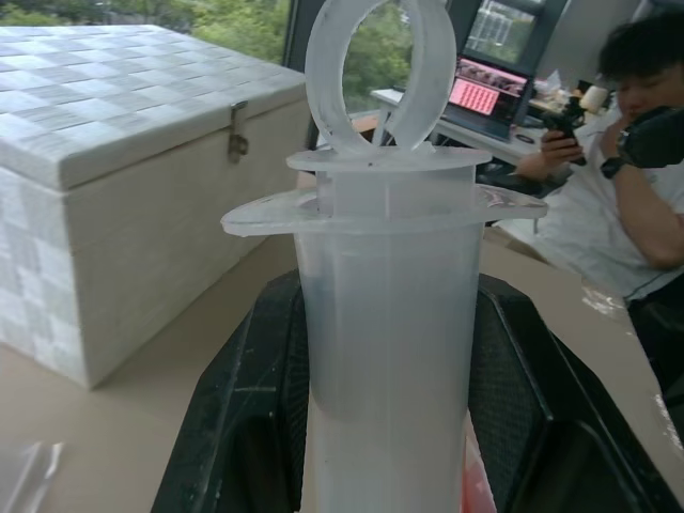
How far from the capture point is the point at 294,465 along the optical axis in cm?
6.4

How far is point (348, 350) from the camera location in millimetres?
80

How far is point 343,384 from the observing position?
8.3 cm

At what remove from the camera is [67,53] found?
33.9 cm

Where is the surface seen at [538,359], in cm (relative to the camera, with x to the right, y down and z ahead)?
(3.0, 1.6, 6.3)

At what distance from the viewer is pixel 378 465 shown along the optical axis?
87 mm

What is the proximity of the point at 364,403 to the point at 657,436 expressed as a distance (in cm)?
46.1

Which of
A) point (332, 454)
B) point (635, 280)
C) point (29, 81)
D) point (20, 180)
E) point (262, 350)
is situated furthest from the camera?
point (635, 280)

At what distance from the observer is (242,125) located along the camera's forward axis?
1.053ft

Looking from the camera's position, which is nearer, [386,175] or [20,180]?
[386,175]

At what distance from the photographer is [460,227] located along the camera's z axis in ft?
0.239

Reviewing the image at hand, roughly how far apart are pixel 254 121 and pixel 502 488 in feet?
1.057

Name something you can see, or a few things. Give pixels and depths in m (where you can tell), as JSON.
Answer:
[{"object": "person", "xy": [648, 208], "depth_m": 0.882}, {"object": "plunger ring", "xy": [379, 64]}]

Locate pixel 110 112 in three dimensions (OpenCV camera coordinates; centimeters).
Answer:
(-14.3, -8.9, 25.7)

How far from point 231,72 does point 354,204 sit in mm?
371

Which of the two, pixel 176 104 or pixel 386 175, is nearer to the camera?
pixel 386 175

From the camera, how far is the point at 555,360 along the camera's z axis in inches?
2.48

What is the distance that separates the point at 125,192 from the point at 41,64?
16.5 cm
